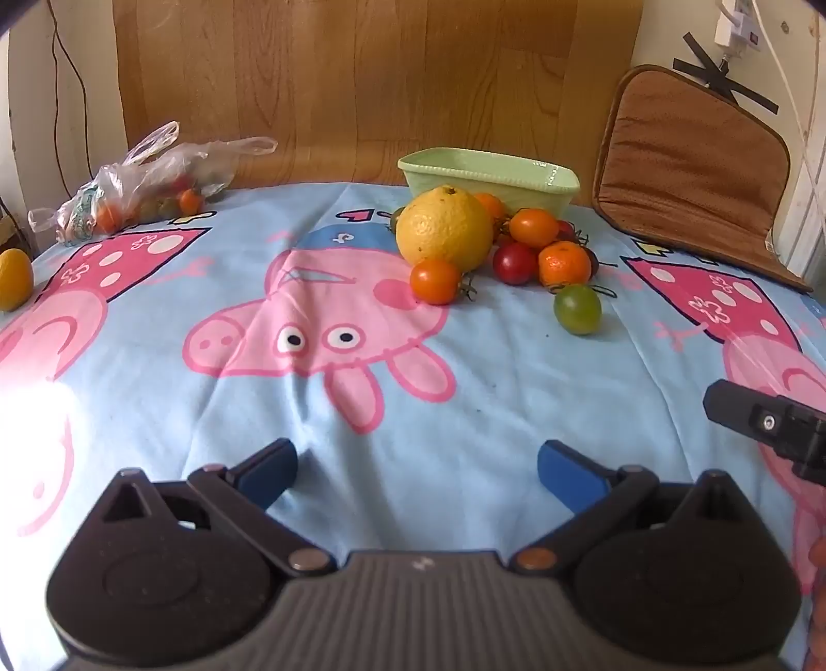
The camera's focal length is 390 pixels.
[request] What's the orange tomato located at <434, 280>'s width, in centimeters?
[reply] About 3.0 cm.
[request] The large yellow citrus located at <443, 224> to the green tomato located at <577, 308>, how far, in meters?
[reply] roughly 0.097 m
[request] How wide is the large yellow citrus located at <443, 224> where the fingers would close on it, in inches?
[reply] 2.5 in wide.
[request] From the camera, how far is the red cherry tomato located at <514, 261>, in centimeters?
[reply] Looks like 24.6 cm.
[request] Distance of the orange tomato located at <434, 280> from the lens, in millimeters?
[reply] Close to 223 mm.
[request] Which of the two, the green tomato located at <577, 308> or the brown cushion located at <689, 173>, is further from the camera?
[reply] My answer is the brown cushion.
